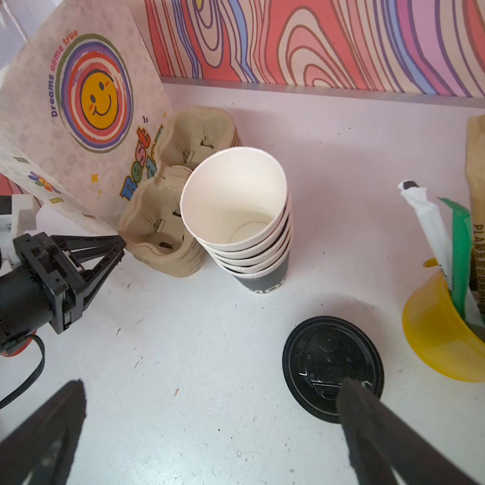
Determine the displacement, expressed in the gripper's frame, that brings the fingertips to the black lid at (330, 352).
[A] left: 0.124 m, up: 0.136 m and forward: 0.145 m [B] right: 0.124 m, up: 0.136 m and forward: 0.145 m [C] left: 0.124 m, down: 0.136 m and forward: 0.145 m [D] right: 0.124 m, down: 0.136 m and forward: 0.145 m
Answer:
[D] right: 0.124 m, down: 0.136 m and forward: 0.145 m
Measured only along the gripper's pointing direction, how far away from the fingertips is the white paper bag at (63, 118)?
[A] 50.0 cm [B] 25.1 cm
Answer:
[B] 25.1 cm
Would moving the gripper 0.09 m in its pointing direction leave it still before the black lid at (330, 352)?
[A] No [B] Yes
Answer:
[B] Yes
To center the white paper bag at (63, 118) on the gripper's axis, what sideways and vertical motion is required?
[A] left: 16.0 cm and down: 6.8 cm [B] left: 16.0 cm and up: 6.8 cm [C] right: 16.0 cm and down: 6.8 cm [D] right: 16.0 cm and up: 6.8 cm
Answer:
[B] left: 16.0 cm and up: 6.8 cm
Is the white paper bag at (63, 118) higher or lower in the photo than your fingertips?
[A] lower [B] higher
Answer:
[B] higher
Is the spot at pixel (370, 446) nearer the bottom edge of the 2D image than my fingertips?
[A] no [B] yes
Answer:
[B] yes
